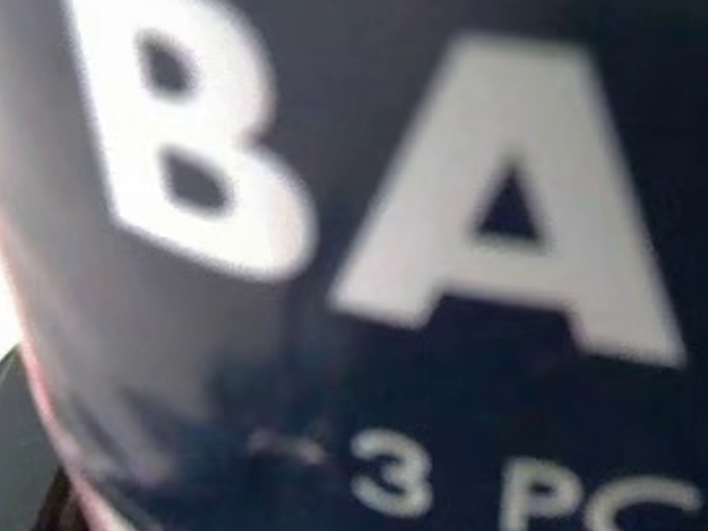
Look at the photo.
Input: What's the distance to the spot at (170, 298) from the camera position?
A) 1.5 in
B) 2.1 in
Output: B)
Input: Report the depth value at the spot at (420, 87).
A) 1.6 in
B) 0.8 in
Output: A)
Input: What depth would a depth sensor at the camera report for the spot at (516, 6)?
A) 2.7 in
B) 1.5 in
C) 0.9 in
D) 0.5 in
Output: B)
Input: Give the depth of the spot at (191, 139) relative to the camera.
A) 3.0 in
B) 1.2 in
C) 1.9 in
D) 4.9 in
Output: C)
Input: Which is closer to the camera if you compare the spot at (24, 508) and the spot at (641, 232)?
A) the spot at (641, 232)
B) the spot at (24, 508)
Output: A)
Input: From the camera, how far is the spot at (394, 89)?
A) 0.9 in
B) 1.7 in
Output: B)
